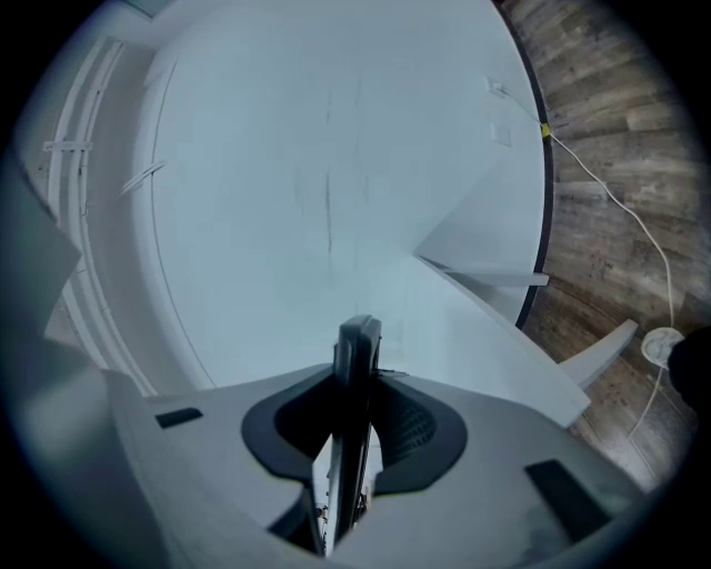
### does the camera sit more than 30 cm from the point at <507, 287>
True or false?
True.

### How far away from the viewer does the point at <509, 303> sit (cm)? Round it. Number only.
74

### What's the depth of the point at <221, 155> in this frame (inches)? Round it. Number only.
21

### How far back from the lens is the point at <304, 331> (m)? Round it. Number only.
0.82

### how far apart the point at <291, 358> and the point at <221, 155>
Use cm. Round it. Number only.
111

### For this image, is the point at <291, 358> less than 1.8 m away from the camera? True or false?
True.

